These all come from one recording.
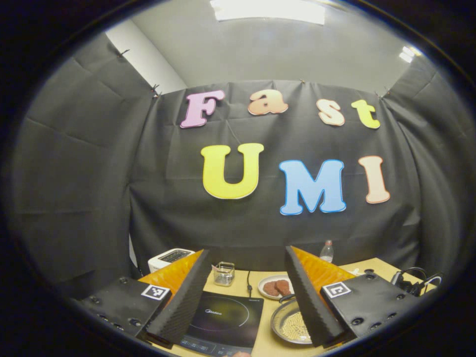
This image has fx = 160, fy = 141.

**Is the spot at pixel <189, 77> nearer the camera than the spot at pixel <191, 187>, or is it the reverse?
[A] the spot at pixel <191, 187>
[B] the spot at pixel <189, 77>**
[A] the spot at pixel <191, 187>

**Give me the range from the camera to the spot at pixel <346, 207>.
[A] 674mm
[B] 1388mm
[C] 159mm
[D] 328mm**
[A] 674mm

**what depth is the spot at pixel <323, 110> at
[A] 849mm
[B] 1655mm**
[A] 849mm

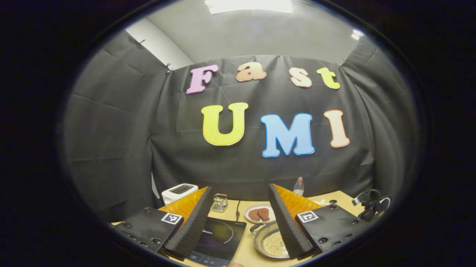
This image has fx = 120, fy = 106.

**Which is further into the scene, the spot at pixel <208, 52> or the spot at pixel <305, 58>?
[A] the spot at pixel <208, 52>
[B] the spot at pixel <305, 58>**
[A] the spot at pixel <208, 52>

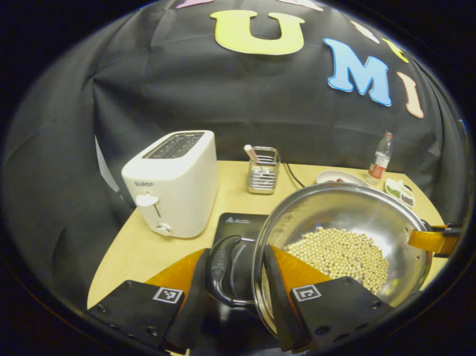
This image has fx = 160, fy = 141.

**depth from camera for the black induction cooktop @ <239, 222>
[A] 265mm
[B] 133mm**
[A] 265mm

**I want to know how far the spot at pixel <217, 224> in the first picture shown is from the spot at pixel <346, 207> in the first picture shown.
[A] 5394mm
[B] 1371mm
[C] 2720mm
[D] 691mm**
[D] 691mm

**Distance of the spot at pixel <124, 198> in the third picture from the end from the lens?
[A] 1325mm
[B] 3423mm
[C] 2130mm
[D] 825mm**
[D] 825mm

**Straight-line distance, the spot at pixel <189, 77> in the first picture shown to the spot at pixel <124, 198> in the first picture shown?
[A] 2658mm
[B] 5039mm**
[A] 2658mm

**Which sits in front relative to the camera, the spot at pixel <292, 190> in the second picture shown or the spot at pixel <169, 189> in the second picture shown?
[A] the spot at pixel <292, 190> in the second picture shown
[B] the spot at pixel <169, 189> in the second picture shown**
[B] the spot at pixel <169, 189> in the second picture shown

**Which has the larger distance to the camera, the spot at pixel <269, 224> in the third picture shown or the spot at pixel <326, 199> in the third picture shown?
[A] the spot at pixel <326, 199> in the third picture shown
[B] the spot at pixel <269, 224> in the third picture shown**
[A] the spot at pixel <326, 199> in the third picture shown

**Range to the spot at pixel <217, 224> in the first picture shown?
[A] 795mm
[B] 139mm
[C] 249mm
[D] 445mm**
[A] 795mm

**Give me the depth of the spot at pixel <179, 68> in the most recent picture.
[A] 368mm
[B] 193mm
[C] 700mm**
[A] 368mm

